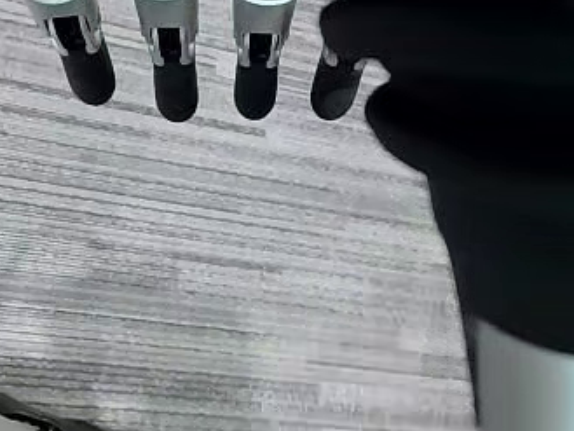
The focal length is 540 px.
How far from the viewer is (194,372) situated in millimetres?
522

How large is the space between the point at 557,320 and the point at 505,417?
19mm

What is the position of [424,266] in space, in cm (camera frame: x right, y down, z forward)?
(15.3, 5.8, 65.1)

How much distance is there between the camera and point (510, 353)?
2.88 inches

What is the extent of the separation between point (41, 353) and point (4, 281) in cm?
7.5

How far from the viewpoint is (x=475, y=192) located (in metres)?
0.063

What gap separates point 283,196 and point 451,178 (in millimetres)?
547

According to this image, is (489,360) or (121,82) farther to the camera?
(121,82)

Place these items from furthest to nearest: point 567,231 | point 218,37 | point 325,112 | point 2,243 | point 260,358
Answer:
point 218,37 → point 260,358 → point 2,243 → point 325,112 → point 567,231

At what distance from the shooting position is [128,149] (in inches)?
21.99

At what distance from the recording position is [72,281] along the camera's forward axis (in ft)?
1.638

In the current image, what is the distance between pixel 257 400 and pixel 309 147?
28.7 centimetres

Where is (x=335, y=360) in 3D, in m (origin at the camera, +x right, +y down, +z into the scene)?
(0.049, 0.150, 0.578)

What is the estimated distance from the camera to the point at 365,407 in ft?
1.894

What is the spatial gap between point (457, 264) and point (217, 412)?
1.613 ft

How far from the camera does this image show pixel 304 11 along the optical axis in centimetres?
70.4

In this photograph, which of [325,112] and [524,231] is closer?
[524,231]

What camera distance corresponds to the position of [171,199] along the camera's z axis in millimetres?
560

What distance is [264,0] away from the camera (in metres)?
0.149

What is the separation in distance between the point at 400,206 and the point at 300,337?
202 mm

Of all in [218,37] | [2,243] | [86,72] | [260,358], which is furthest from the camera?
[218,37]

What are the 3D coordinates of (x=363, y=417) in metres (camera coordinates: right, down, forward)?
(0.076, 0.206, 0.574)

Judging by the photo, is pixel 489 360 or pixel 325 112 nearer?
pixel 489 360
